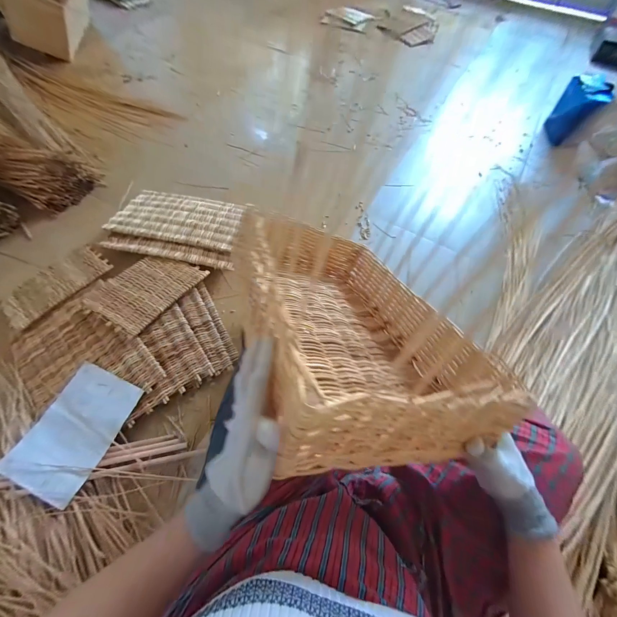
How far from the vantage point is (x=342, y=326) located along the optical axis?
0.609 metres

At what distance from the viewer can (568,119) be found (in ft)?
4.785

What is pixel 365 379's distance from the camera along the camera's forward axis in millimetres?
478

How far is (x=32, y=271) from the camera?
47.30 inches

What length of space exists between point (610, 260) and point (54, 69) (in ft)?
10.065

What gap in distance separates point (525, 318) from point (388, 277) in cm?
70.2

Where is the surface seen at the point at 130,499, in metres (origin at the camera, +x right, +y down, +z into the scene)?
(-0.457, 0.493, 0.722)

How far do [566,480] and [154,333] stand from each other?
1.034m

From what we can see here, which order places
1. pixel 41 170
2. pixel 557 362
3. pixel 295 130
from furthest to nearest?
pixel 295 130, pixel 41 170, pixel 557 362

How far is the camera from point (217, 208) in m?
1.221

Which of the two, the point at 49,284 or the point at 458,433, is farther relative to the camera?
the point at 49,284

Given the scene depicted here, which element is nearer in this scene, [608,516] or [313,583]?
[313,583]

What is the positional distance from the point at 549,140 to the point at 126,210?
2162 millimetres

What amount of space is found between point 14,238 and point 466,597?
1733 mm

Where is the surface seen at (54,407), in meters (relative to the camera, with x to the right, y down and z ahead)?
(-0.725, 0.282, 0.800)

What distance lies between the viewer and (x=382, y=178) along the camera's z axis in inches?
62.07

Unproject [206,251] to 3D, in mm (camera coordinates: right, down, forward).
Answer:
(-393, -221, 1082)

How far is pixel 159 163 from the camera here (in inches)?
55.23

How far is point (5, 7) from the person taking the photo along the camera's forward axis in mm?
1384

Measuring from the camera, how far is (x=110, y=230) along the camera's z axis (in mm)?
1072

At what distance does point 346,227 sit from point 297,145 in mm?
665

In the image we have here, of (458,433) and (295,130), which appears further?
(295,130)

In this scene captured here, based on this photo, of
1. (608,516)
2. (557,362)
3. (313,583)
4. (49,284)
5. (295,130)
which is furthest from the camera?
(295,130)
